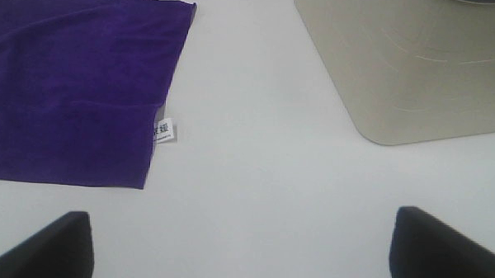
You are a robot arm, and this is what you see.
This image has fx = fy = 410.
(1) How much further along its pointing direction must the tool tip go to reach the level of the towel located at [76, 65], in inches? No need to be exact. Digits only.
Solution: 16
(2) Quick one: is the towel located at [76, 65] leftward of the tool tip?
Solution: yes
